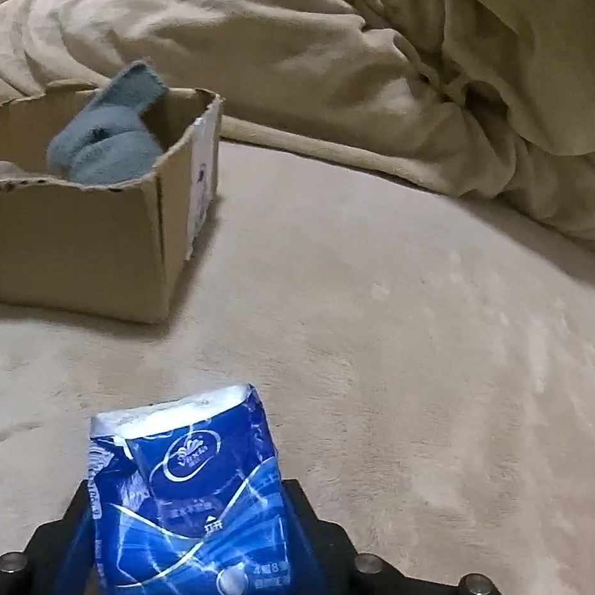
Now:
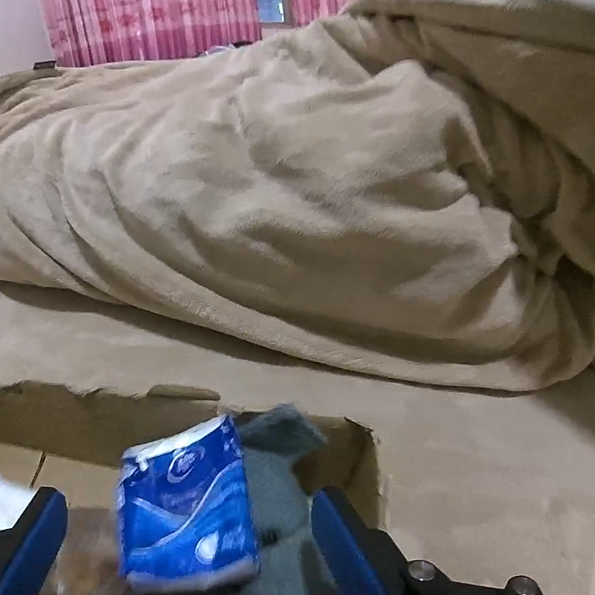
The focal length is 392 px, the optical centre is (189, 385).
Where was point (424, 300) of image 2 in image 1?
[304, 75]
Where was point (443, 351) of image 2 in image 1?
[334, 129]
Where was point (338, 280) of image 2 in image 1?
[226, 60]
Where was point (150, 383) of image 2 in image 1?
hidden
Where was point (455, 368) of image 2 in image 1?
[350, 148]
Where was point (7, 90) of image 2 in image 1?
out of view
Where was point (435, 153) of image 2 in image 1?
out of view
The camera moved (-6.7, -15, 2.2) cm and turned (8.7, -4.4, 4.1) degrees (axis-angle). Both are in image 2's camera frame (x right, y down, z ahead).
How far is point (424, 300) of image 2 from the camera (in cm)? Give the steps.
Match in image 1: (304, 75)
Lens distortion: too large to triangulate
Depth ≈ 22.2 cm
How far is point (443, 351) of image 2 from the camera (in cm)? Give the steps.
Match in image 1: (334, 129)
Lens distortion: too large to triangulate
Depth ≈ 24.7 cm
